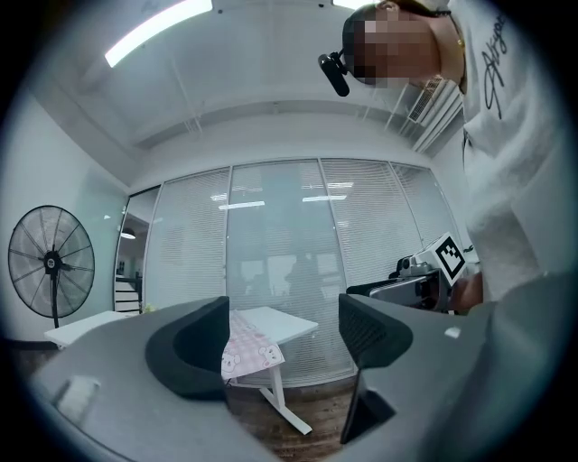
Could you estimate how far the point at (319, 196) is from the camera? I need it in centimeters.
Approximately 144.4 cm.
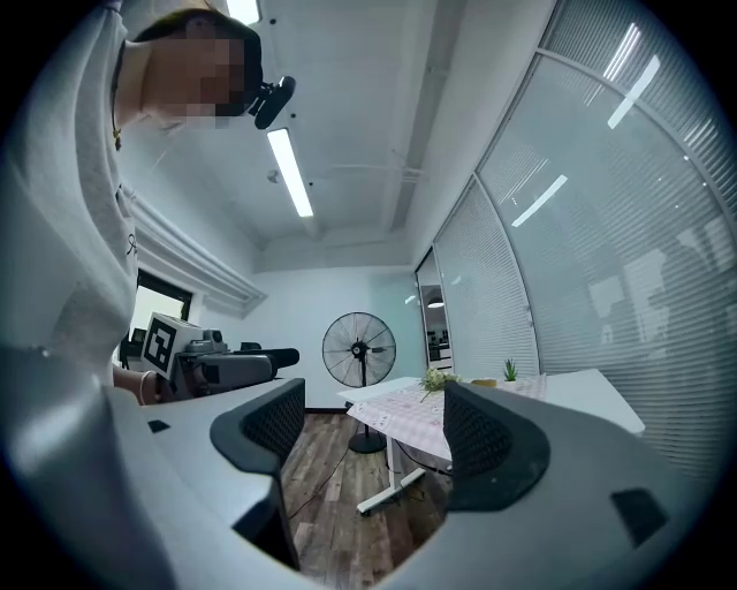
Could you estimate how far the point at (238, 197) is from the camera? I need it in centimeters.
Approximately 223.9 cm.
